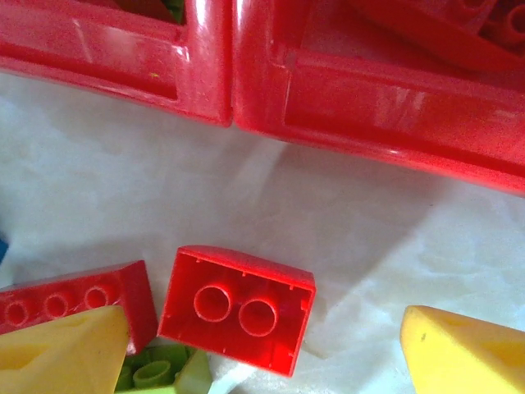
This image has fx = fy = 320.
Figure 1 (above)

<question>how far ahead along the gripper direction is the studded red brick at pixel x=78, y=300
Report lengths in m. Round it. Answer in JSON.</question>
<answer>{"result_m": 0.02}</answer>
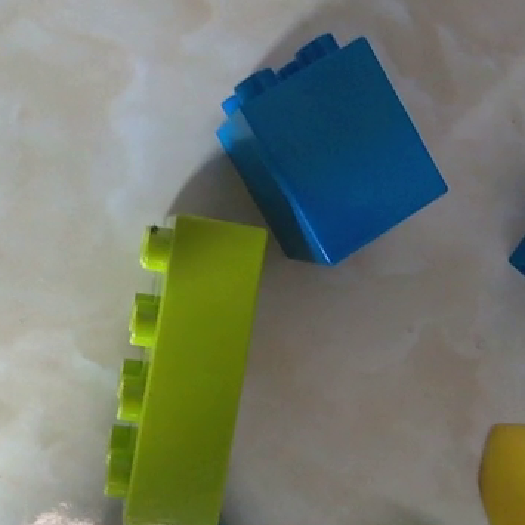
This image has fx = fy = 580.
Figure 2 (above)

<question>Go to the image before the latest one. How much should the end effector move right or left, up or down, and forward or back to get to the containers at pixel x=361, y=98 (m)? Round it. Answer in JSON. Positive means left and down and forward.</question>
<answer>{"left_m": -0.02, "down_m": -0.06, "forward_m": 0.02}</answer>
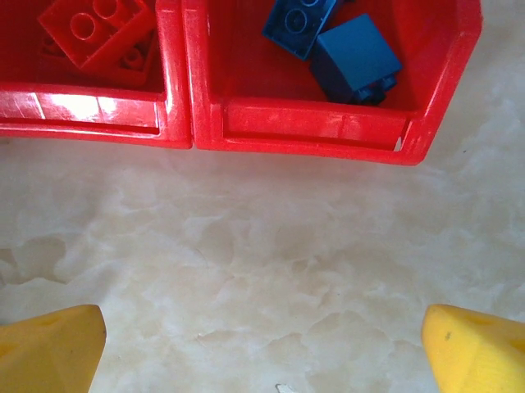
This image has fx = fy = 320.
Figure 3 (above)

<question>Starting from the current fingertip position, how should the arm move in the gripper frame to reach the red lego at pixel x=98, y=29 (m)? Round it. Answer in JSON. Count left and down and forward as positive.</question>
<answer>{"left_m": 0.08, "down_m": -0.08, "forward_m": 0.12}</answer>
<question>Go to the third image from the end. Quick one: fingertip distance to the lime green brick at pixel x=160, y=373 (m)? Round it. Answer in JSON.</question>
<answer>{"result_m": 0.05}</answer>
